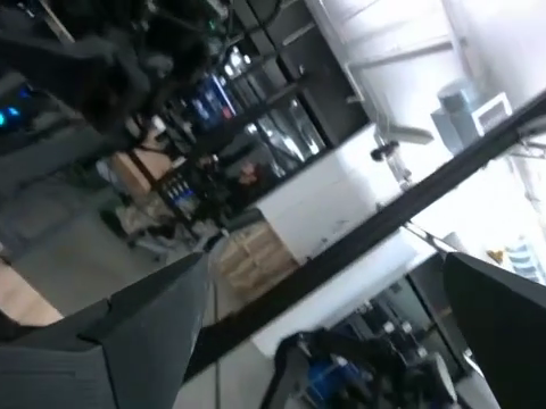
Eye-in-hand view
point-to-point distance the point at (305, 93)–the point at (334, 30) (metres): 0.80
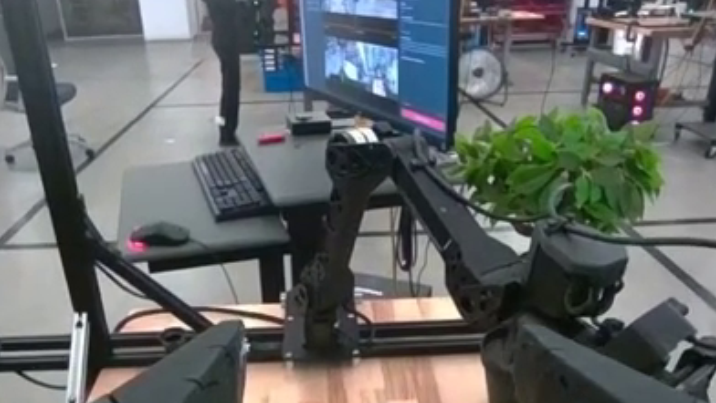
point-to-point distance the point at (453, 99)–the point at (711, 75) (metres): 4.63
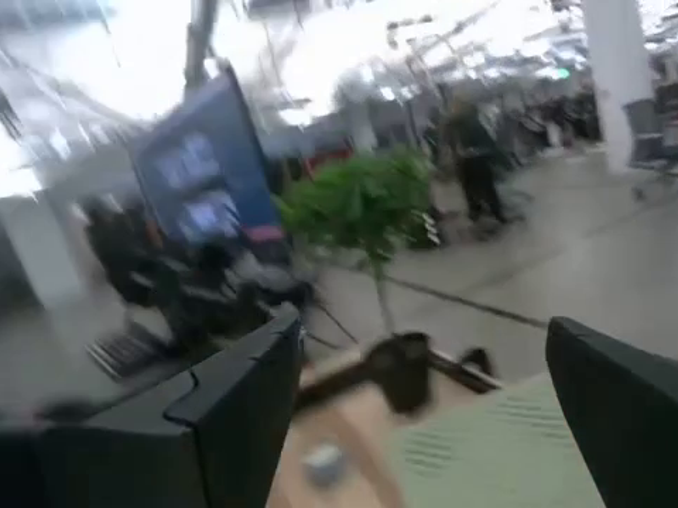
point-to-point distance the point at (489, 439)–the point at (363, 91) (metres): 5.31
